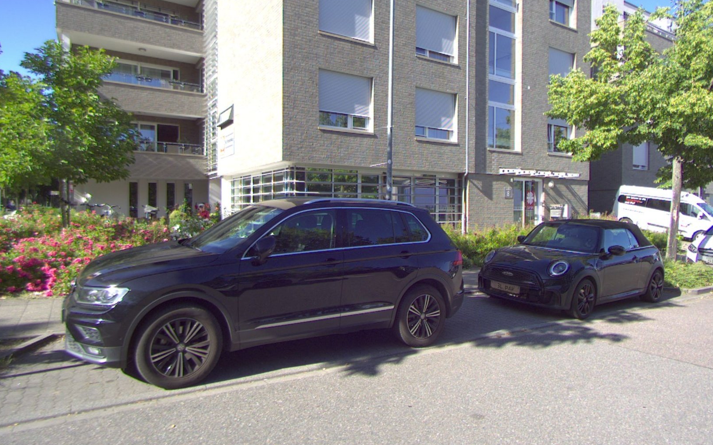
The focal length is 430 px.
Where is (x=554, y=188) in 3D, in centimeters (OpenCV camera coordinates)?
(910, -152, 2015)

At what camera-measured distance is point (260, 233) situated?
4.07 metres

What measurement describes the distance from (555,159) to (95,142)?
60.2 ft

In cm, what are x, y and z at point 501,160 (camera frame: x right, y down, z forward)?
(598, -248, 1801)

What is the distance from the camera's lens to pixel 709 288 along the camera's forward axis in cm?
951

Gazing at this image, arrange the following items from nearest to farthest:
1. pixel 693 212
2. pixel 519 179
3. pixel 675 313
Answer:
pixel 675 313, pixel 519 179, pixel 693 212

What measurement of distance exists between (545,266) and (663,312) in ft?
7.22

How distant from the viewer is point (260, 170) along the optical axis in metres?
15.8

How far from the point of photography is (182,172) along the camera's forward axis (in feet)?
65.9

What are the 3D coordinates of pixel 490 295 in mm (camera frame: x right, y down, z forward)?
(2353, 1237, 7749)

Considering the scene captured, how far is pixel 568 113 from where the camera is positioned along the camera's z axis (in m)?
12.0

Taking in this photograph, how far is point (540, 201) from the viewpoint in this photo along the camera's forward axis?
19.7 meters

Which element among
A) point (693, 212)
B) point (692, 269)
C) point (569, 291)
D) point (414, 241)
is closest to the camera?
point (414, 241)

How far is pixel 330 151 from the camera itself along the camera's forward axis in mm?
13641

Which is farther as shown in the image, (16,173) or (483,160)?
(483,160)

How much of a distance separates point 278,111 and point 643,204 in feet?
65.3

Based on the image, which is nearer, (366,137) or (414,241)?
(414,241)

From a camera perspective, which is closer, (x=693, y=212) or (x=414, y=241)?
(x=414, y=241)

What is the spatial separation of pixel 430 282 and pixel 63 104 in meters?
9.40

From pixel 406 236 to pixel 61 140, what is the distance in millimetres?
8404

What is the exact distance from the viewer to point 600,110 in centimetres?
1146

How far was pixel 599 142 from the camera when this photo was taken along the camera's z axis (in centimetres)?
1133

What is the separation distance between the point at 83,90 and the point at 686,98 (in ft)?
43.9
